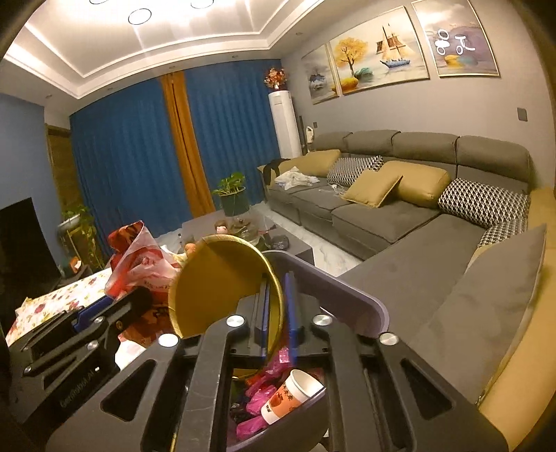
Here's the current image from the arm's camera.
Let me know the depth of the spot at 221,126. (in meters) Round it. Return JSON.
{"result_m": 2.94}

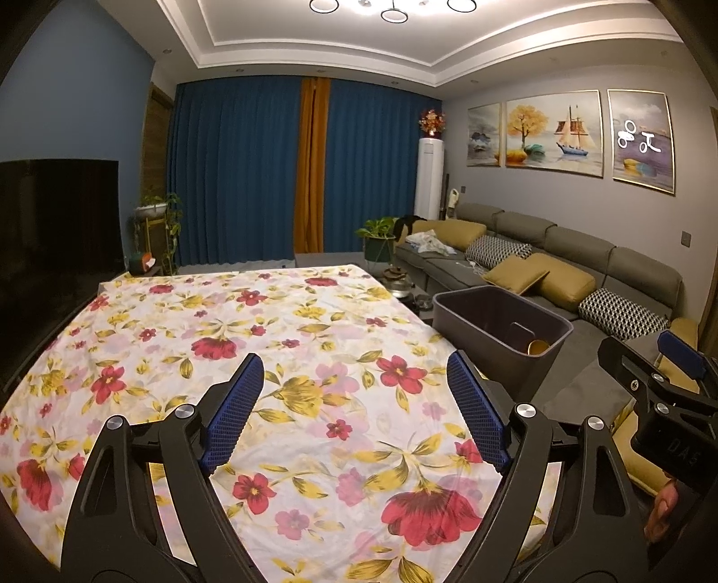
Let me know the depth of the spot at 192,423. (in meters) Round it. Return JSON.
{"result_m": 0.06}

